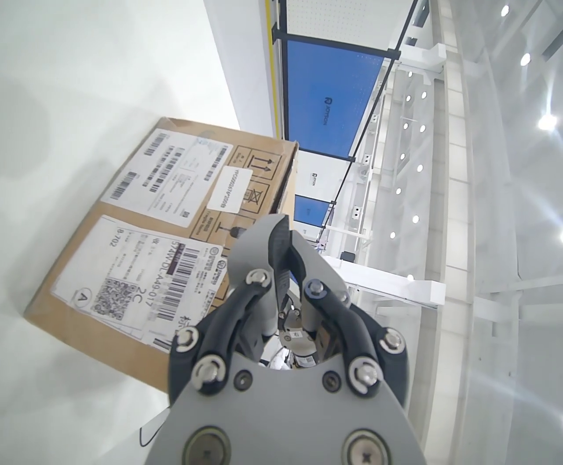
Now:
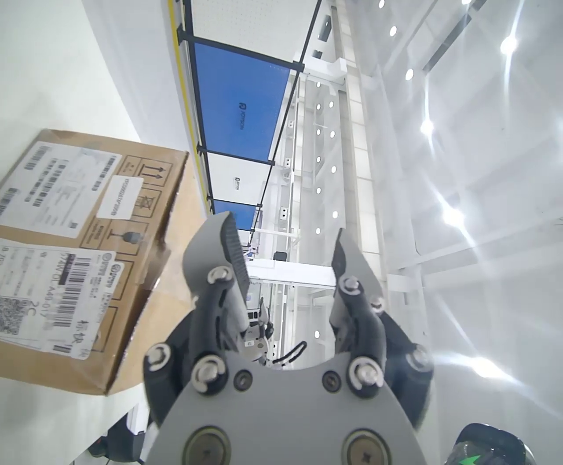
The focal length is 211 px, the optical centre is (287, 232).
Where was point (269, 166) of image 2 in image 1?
[348, 163]
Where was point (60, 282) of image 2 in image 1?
[168, 272]
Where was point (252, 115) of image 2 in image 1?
[337, 108]
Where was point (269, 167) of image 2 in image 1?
[349, 164]
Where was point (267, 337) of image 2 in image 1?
hidden
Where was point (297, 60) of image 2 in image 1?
[393, 47]
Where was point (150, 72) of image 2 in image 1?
[245, 72]
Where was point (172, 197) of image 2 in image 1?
[279, 192]
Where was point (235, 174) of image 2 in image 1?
[313, 170]
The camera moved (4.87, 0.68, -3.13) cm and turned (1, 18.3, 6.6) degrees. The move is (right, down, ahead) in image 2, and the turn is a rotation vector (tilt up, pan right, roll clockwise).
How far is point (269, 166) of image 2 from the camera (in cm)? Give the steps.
In image 1: (348, 163)
Lens distortion: small
Without the rotation = (348, 163) rotated by (-1, -18.3, -6.6) degrees = (271, 167)
Disparity in x = 271 - 269 = 2 px, too small to triangulate
Estimated depth: about 327.8 cm
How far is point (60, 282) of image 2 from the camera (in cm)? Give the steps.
In image 1: (168, 272)
Lens distortion: too large to triangulate
Estimated depth: about 15.9 cm
